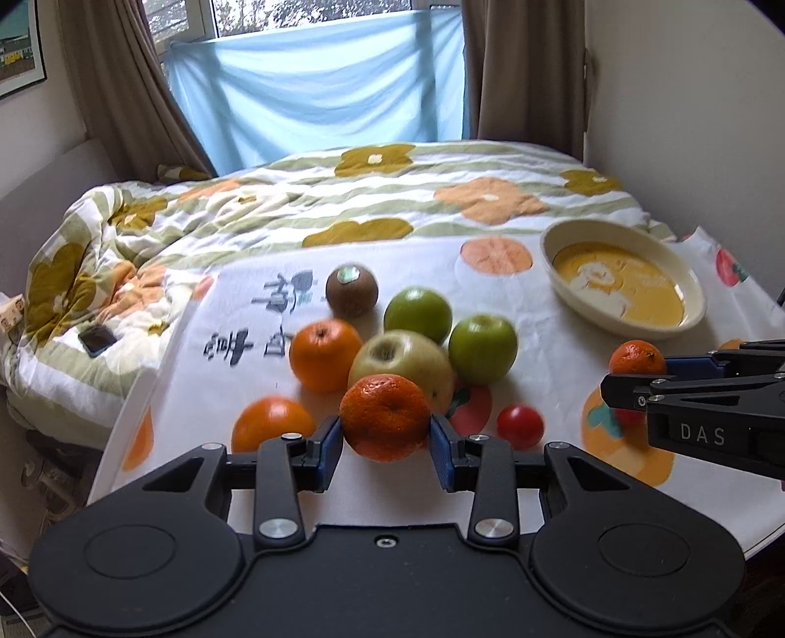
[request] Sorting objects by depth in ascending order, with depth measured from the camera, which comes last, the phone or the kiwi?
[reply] the phone
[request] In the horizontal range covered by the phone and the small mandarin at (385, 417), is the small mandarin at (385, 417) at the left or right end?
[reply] right
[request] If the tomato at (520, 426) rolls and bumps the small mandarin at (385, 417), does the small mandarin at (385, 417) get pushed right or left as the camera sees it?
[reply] left
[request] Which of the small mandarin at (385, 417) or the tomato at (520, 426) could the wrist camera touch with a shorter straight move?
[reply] the small mandarin
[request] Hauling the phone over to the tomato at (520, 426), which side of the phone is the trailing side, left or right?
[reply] left
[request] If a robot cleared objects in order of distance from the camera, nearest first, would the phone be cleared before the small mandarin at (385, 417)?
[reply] no
